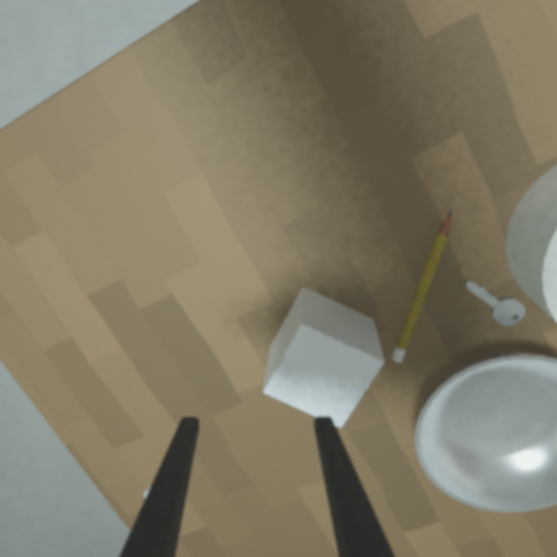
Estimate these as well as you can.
Camera-to-bowl @ (x=516, y=431) range, in cm? Answer in a sentence.
Along the camera's viewing axis, the bowl @ (x=516, y=431) is 33.7 centimeters out.
How far from the camera would you say the cube @ (x=323, y=358) is, in cm? Answer in a sentence.
Judging by eye, the cube @ (x=323, y=358) is 26.7 centimeters from the camera.
Could you estimate how far the key @ (x=500, y=307) is from the camera, in cm? Answer in a sentence.
The depth at the key @ (x=500, y=307) is 30.1 centimeters.
